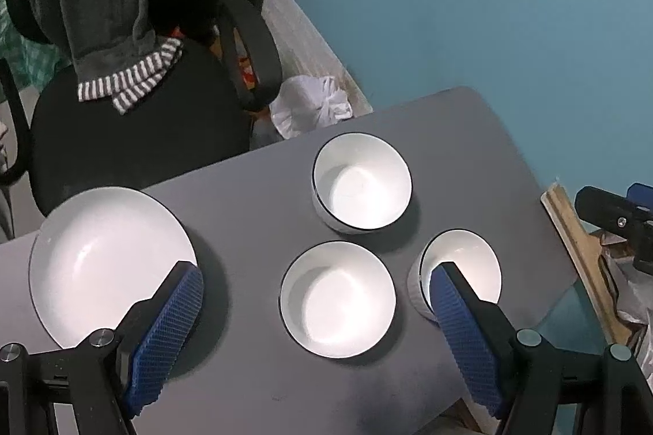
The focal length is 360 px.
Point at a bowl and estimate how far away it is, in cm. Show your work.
Pixel: (362, 181)
Edges: (361, 133), (361, 232)
Apparent span = 232 - 133 = 99 px
True span ~ 11.4 cm
Distance = focal length * true span / apparent span = 360 * 11.4 / 99 = 41.5 cm
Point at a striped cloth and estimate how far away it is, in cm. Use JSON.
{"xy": [135, 82], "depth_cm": 67.2}
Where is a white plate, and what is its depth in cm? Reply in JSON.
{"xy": [103, 251], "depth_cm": 31.9}
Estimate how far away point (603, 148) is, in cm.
38.6
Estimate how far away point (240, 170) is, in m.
0.412
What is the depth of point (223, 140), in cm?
67.6
